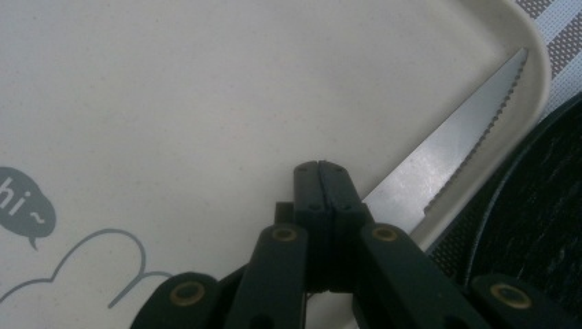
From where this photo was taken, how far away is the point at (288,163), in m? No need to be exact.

0.11 m

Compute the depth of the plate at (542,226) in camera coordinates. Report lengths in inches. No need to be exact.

4 in

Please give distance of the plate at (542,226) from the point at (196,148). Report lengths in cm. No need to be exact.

13 cm

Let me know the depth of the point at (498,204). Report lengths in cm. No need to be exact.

9 cm

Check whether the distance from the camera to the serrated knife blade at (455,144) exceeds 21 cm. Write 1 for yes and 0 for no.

0

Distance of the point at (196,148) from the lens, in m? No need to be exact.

0.11 m

